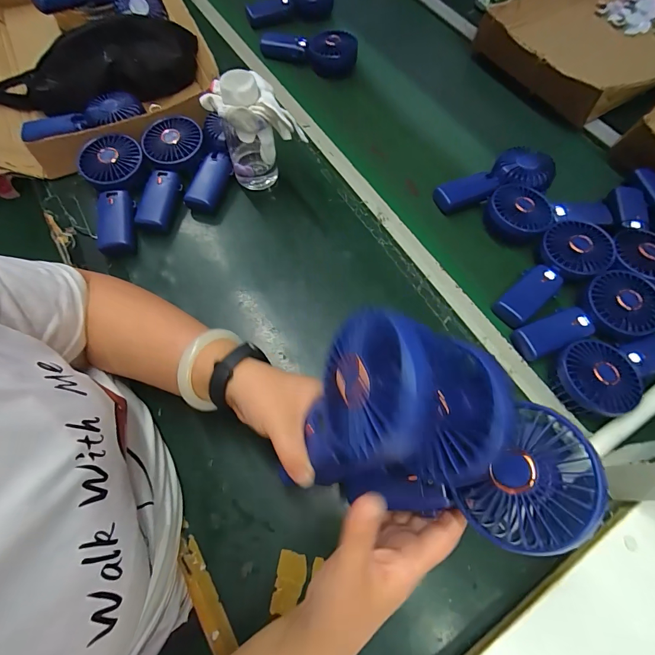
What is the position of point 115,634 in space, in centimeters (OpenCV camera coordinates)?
(-12.6, 18.2, 21.1)

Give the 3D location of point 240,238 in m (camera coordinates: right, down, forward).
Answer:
(-0.123, -0.125, 0.502)

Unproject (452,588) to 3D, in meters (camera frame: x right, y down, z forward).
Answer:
(0.120, 0.251, 0.341)

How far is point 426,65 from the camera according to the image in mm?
746

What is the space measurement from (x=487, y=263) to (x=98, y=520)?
0.583m

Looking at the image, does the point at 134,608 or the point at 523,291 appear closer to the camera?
the point at 134,608

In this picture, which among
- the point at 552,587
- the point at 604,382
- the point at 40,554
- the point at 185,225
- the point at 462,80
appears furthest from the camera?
the point at 462,80

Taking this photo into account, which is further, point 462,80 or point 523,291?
point 462,80

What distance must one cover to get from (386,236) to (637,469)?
0.373m

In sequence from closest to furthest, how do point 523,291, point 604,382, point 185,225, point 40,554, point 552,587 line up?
point 40,554
point 552,587
point 604,382
point 523,291
point 185,225

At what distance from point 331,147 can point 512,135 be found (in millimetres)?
409

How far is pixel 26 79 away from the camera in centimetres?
55.6

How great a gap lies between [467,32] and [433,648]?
3.223ft

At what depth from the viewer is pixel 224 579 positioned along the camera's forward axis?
34.5cm

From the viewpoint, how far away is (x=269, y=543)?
0.359 meters

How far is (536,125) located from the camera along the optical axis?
0.683 m

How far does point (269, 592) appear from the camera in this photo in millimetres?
341

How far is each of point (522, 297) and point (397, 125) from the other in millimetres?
374

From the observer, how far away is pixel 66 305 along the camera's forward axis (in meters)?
0.305

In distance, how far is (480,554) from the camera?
35.2 centimetres

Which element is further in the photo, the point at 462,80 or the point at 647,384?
the point at 462,80

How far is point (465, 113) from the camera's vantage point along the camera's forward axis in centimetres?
76.3

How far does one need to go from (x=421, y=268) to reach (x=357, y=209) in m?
0.132
